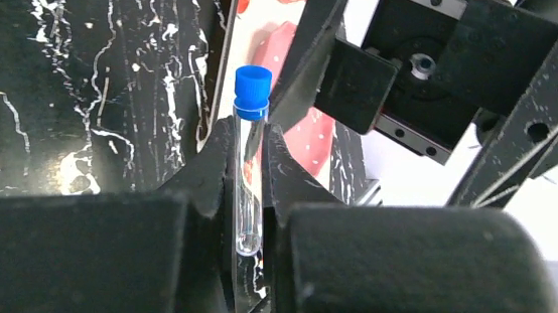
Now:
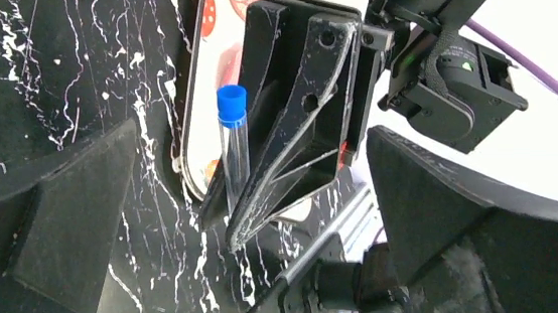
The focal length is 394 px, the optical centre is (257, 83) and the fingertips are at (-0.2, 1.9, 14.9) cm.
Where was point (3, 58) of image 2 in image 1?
[32, 16]
